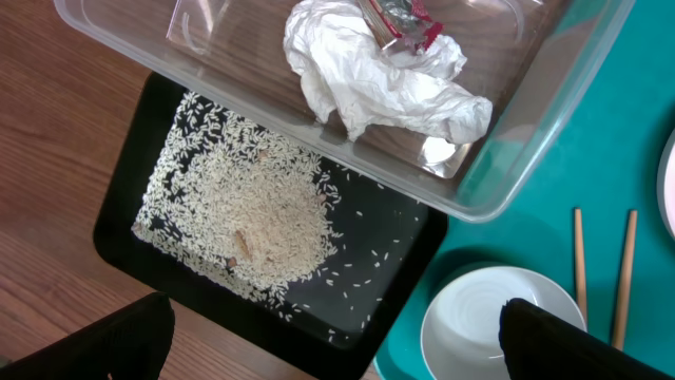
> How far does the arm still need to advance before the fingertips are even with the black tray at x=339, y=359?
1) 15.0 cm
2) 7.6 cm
1
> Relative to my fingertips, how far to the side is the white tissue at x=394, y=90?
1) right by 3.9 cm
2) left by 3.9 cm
1
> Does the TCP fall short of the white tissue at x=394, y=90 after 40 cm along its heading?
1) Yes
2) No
2
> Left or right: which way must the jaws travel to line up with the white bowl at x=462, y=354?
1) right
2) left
1
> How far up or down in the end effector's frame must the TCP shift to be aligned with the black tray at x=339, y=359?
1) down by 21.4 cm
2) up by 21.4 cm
1
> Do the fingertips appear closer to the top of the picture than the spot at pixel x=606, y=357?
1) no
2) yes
2
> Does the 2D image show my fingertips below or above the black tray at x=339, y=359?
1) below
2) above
2
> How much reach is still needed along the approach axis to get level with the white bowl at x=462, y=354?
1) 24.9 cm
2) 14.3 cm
2
